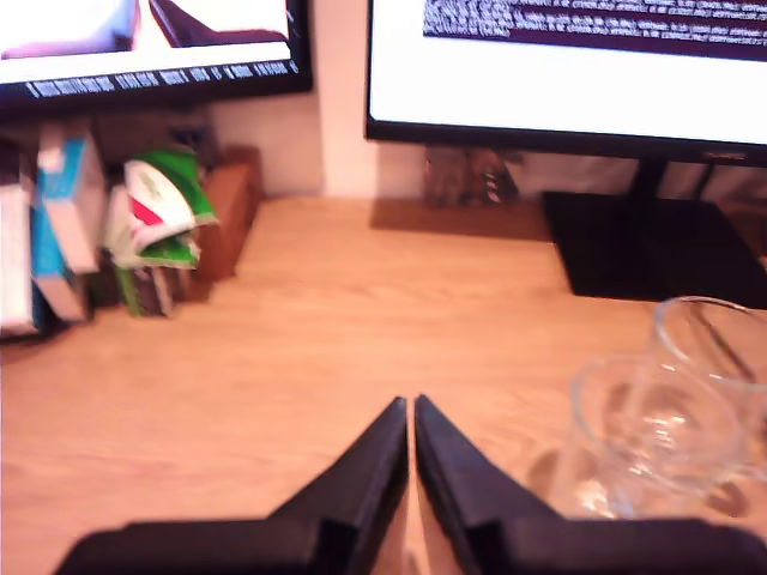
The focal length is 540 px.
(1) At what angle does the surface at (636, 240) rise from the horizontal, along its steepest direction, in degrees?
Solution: 2
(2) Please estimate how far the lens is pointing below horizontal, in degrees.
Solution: 37
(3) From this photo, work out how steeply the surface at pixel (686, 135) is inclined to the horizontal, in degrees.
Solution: 85
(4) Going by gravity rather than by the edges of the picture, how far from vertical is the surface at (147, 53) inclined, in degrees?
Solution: 1
